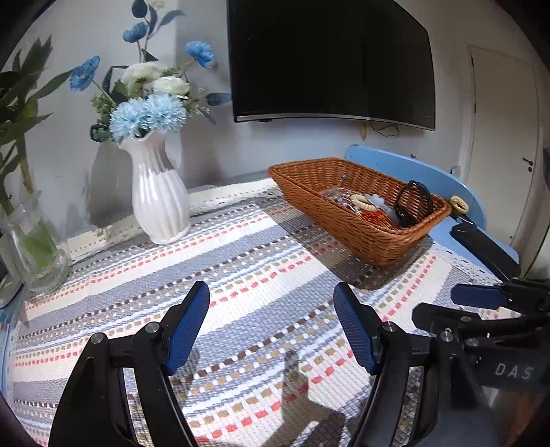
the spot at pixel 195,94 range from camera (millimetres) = 313
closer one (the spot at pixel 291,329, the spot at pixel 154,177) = spot at pixel 291,329
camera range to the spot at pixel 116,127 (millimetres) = 184
